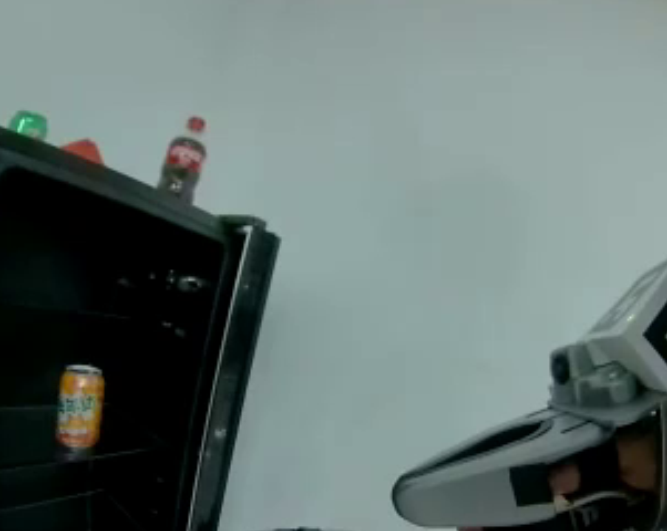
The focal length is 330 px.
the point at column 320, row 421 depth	71 centimetres.
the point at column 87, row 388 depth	37 centimetres.
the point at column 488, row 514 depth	12 centimetres.
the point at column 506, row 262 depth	66 centimetres.
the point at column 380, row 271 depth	75 centimetres.
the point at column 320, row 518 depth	64 centimetres.
